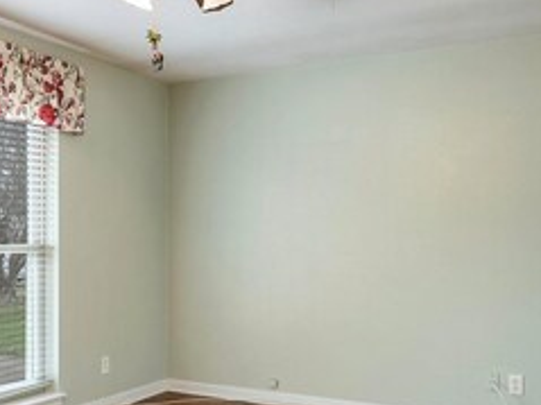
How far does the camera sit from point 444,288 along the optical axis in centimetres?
416

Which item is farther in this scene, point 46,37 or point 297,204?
point 297,204

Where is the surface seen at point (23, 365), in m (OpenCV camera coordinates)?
(-1.53, 1.01, 3.73)

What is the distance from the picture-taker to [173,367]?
489cm

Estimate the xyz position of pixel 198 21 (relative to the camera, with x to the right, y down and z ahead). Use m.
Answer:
(-0.42, -1.00, 3.60)

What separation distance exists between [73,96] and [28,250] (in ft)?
3.30

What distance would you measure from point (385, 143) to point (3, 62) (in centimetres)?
244

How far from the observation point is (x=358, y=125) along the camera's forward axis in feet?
14.6

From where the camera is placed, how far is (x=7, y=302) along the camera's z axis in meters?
3.63

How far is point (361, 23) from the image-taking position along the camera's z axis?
149 inches

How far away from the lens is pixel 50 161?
3927 mm

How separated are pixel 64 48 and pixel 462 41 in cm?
247

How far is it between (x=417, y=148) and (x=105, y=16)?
2.11 metres

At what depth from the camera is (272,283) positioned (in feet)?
15.2

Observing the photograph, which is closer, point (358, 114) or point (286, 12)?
point (286, 12)

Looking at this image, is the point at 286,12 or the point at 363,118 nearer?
the point at 286,12

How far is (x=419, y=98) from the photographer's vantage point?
4293mm

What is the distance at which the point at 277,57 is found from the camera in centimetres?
445

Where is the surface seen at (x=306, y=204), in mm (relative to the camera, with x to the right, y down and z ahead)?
(231, 28, 4574)

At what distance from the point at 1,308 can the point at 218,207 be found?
1.83 meters

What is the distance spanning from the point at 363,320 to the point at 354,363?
0.99ft
